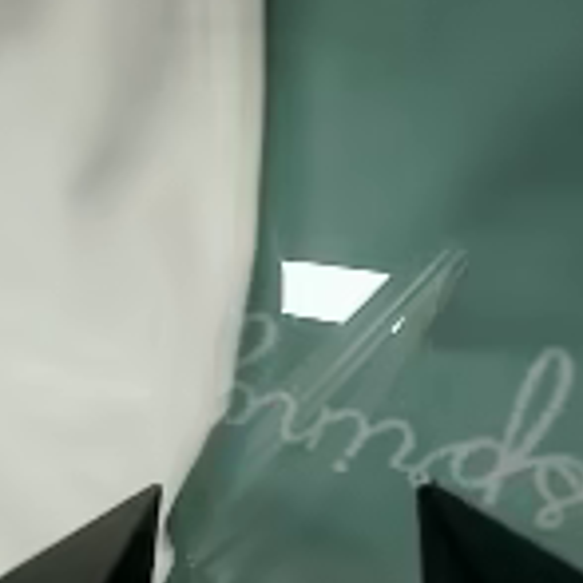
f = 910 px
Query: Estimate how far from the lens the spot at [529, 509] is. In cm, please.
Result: 19.4 cm
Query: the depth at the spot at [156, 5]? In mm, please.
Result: 174 mm
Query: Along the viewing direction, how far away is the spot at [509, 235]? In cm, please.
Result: 15.7 cm
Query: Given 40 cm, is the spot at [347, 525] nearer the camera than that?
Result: Yep
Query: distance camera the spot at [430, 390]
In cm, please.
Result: 19.0 cm
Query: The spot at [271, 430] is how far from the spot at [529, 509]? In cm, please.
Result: 6.7 cm
